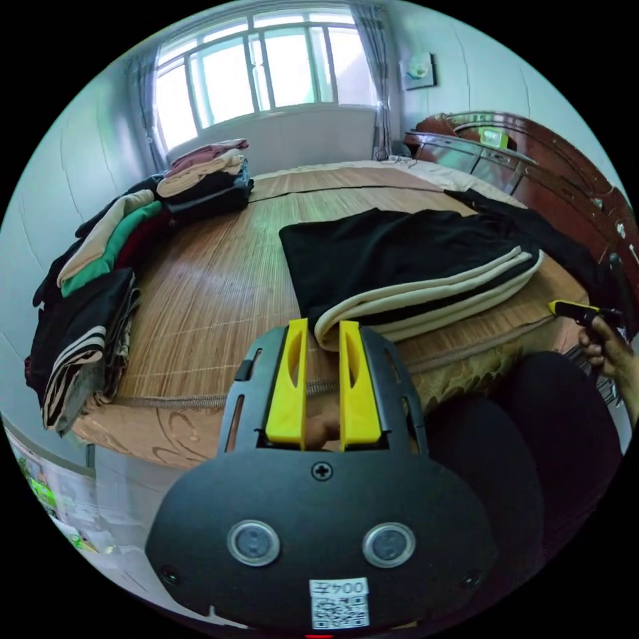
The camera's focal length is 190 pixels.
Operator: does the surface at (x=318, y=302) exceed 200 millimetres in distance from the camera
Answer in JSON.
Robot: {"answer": true}
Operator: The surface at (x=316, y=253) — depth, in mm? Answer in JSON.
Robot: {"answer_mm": 364}
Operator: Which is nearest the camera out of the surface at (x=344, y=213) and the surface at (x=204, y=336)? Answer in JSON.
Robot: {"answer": "surface at (x=204, y=336)"}
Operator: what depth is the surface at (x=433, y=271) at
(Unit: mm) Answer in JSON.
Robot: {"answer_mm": 305}
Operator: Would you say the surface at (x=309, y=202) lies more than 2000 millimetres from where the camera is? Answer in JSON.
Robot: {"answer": false}
